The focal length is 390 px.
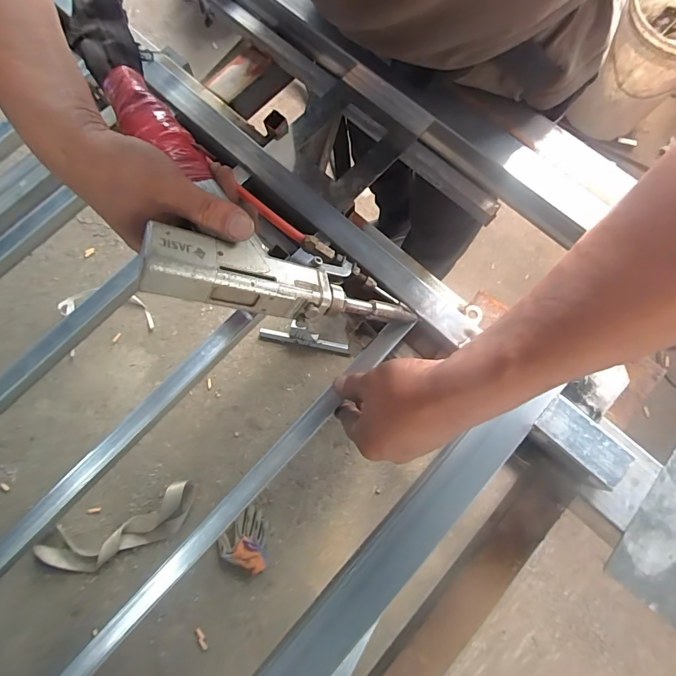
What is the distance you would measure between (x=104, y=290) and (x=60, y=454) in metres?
0.960

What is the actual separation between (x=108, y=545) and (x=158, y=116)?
3.667 ft

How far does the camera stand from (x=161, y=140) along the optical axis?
11.52 inches

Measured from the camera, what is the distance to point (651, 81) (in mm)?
1081

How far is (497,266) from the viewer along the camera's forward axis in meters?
1.249

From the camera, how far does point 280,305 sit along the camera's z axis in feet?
0.949

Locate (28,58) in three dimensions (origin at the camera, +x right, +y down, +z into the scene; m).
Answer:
(-0.196, -0.177, 0.245)

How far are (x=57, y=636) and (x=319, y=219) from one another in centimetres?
118.6

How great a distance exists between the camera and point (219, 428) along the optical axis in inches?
44.78

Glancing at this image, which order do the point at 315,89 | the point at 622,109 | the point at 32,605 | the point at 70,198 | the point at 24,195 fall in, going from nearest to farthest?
the point at 70,198
the point at 315,89
the point at 24,195
the point at 32,605
the point at 622,109

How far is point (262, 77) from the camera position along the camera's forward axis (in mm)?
495

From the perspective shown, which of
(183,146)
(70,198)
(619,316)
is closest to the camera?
(619,316)

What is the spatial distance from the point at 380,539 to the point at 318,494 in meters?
0.816

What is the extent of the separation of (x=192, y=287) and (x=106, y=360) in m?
1.102

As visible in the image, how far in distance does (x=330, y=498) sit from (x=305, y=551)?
148 mm

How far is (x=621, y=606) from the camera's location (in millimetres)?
1014

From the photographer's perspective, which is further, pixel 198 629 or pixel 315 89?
pixel 198 629

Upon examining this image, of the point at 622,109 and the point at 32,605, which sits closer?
the point at 32,605

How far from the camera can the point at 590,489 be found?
371 millimetres

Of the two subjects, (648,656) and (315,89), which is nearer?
(315,89)

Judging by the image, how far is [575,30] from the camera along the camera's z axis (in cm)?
35.1

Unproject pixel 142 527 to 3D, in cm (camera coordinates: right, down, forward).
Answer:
(-53.9, 52.2, 106.5)

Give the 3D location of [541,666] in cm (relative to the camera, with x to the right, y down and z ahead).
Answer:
(52.0, 84.2, 99.1)
